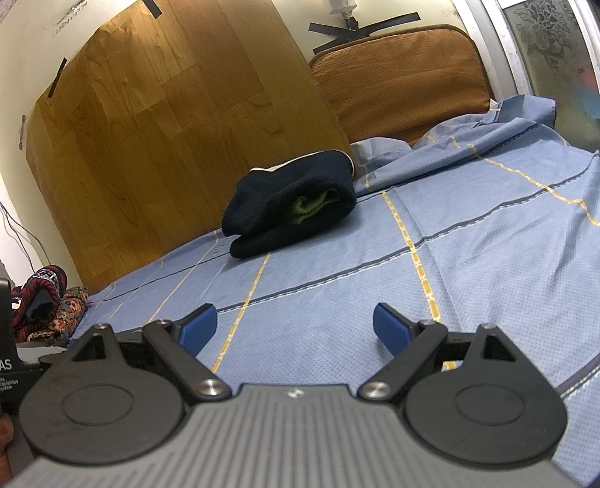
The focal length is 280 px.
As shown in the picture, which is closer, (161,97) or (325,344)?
(325,344)

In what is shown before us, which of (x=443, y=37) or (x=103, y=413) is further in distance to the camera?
(x=443, y=37)

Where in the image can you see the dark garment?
(288,204)

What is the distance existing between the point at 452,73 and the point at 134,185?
63.4cm

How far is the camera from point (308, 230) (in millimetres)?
304

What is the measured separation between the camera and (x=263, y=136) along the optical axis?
40.9 centimetres

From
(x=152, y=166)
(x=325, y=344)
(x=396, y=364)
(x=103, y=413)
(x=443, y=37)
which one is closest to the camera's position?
(x=103, y=413)

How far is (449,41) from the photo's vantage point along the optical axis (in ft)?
1.106

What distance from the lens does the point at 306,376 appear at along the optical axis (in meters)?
0.139

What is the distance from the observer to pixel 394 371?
0.218ft

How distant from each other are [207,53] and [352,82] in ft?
0.819

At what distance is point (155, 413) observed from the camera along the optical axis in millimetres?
47

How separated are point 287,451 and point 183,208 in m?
0.518

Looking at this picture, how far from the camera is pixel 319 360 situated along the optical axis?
0.479 feet

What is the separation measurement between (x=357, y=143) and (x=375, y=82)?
0.112 metres

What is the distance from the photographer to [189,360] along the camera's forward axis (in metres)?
0.071

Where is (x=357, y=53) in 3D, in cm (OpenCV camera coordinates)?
(9.9, -31.6, 36.9)

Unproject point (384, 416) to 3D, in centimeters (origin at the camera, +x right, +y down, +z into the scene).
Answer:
(1.9, 3.6, 4.9)
